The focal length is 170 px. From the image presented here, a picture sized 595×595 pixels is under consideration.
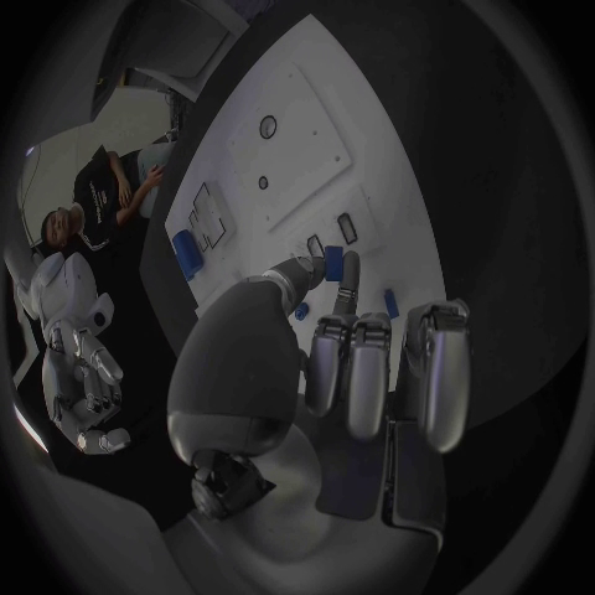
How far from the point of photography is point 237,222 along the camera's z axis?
0.207 metres

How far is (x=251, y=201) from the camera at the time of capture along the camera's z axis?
19.0 centimetres

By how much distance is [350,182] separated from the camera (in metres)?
0.144

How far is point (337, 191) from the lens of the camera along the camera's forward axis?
15.1cm

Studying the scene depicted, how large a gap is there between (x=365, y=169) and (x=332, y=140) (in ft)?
0.122

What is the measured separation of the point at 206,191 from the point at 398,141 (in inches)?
8.96

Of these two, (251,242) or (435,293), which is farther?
(251,242)

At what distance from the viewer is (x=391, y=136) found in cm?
11.5

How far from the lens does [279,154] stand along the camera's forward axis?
15.2 cm

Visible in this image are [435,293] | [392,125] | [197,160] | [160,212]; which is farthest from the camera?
[160,212]

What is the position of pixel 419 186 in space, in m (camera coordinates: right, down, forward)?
(0.116, -0.086, 0.125)

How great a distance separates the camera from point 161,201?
27.1cm

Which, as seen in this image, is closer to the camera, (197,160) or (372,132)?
(372,132)

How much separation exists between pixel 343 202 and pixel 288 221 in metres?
0.065

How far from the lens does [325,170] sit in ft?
0.466

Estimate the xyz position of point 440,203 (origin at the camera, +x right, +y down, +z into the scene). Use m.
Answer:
(0.138, -0.074, 0.120)

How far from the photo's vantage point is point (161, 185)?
25.8cm

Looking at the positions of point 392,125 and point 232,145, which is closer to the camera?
point 392,125

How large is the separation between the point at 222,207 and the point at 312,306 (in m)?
0.159

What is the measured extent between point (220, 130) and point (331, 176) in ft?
0.555

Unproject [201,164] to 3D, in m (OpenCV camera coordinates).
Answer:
(-0.150, -0.162, 0.199)

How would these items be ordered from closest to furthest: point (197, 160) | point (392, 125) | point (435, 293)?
point (392, 125)
point (435, 293)
point (197, 160)

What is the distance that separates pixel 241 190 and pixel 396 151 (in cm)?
17.9
